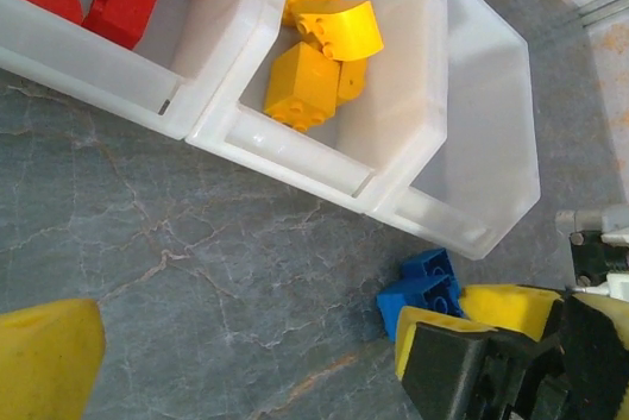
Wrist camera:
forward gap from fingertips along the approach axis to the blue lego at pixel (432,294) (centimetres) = 16.5
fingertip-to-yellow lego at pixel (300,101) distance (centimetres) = 18.8
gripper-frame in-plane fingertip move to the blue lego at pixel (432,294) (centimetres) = right by 6.8, then down by 14.8
